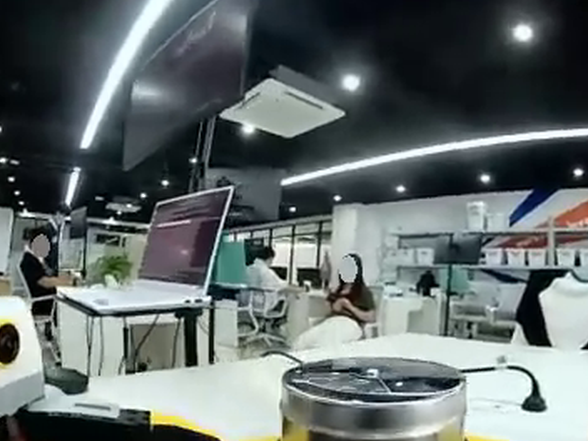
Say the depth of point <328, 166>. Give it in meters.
5.205 meters

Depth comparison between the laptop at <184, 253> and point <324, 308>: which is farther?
point <324, 308>

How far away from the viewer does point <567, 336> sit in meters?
0.789 meters

